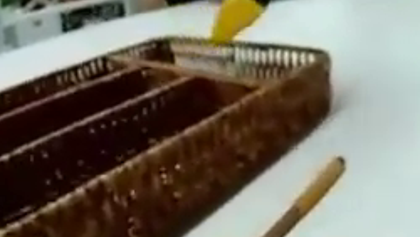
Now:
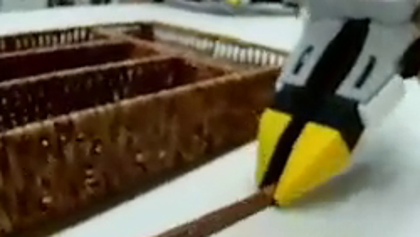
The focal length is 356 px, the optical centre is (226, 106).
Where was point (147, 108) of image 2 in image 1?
[175, 150]
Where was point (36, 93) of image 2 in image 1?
[63, 145]
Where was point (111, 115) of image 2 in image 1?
[141, 167]
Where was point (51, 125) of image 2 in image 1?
[83, 192]
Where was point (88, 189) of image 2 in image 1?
out of view
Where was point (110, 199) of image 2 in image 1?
out of view
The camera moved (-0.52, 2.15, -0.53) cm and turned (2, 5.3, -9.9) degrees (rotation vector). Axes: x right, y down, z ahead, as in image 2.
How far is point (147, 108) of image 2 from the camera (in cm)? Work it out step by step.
In image 1: (175, 150)
Lens distortion: small
With the camera's turn undone = (175, 150) rotated by (-2, -5.3, 9.9) degrees = (133, 151)
Shift in y = 151 - 108 = 43 px
Pixels from centre = 151 - 106 = 45 px
Depth = (focal length * move down - pixels from centre * move ahead) / shift = (356 * 2.15 - 45 * (-0.53)) / 43 = (765.4 - (-23.85)) / 43 = 789.25 / 43 = 18.4 cm
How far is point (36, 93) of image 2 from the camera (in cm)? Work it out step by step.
In image 1: (63, 145)
Lens distortion: too large to triangulate
Depth by eye: about 21.4 cm
